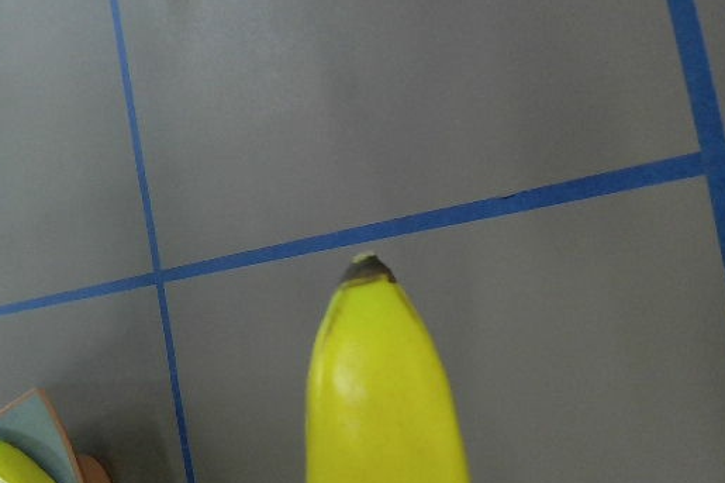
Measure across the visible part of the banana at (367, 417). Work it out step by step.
Physical span ≈ 3.3 cm
Edges: (307, 417), (455, 417)
Span in the image = 455 - 307 = 148 px
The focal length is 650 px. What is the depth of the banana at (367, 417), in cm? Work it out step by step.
Depth = focal length × physical span / span in the image = 650 × 3.3 / 148 = 14.5 cm
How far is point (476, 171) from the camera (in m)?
0.340
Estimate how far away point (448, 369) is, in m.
0.359
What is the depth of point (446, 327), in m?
0.358
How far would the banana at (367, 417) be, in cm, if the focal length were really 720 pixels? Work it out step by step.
Depth = focal length × physical span / span in the image = 720 × 3.3 / 148 = 16.1 cm
